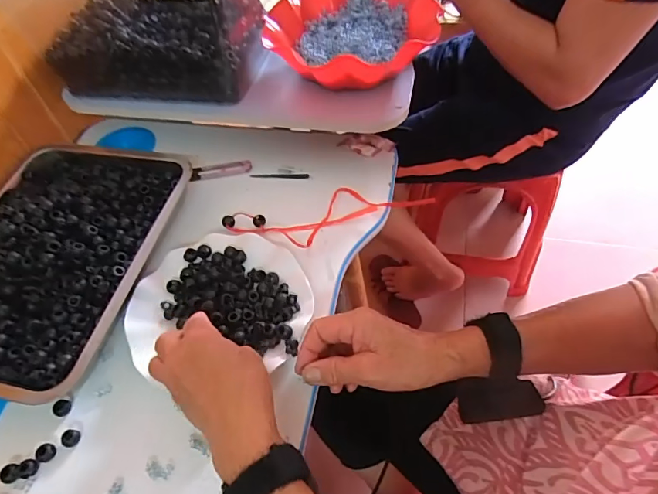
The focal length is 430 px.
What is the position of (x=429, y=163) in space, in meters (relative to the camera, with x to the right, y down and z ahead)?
(0.190, -0.157, 0.819)

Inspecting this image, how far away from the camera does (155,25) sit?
0.570 metres

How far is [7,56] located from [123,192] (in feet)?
0.764

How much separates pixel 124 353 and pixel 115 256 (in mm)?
105

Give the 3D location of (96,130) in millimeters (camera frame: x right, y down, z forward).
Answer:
(-353, -177, 651)

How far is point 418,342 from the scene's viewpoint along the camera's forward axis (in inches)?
14.33

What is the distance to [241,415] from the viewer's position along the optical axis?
0.977 feet

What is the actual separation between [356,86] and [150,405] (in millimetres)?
433

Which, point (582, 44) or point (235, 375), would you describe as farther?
point (582, 44)

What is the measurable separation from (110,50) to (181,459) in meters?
0.462

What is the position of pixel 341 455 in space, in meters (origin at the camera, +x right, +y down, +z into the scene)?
(0.017, 0.290, 0.598)

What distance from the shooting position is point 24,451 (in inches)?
15.37

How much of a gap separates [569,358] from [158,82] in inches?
21.65

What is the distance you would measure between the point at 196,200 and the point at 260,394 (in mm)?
328

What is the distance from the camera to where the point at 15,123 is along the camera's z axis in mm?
551

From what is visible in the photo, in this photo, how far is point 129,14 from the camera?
1.845 ft

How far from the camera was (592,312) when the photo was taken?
1.231 ft

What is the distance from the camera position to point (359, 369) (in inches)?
14.09

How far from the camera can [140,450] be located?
38.4 cm

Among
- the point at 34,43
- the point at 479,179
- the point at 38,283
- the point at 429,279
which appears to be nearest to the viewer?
the point at 38,283

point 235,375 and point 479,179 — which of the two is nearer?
point 235,375

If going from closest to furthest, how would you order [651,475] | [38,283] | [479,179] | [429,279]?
[651,475]
[38,283]
[479,179]
[429,279]

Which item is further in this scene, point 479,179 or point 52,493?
point 479,179
